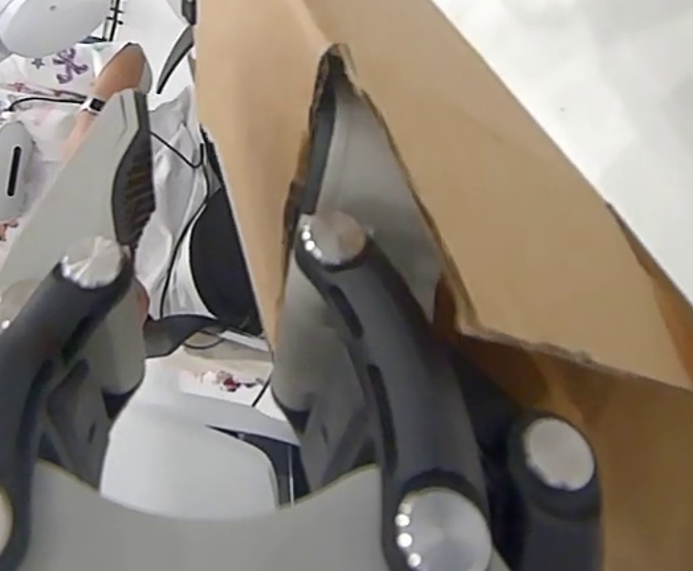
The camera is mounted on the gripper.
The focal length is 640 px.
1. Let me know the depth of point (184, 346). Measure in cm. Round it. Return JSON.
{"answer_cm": 94}
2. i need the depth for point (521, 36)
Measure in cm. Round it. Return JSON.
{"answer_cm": 33}
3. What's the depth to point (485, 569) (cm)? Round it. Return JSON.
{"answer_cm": 7}
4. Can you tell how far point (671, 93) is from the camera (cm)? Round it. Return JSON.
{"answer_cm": 25}
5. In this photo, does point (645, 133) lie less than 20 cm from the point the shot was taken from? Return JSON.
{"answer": false}
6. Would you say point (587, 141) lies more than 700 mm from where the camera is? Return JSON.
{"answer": false}
